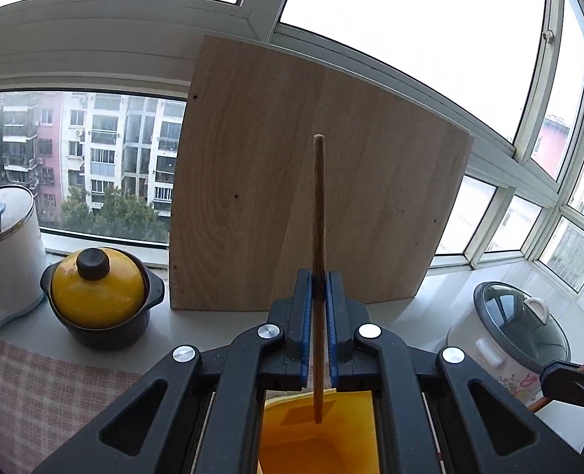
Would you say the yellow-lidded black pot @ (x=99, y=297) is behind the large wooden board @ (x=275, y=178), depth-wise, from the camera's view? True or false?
False
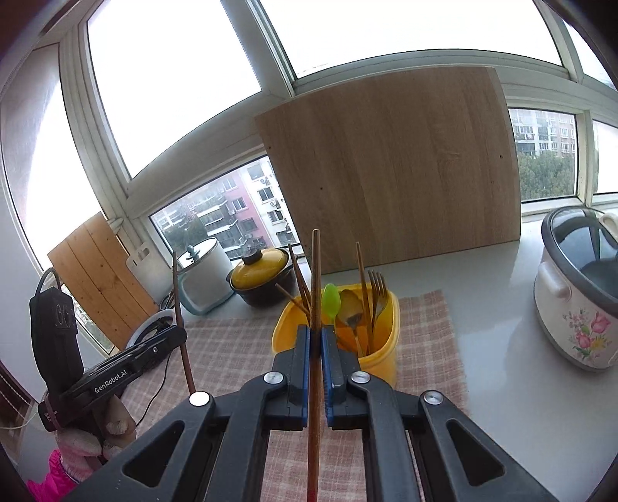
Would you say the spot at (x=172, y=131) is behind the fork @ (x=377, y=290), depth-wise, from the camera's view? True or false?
True
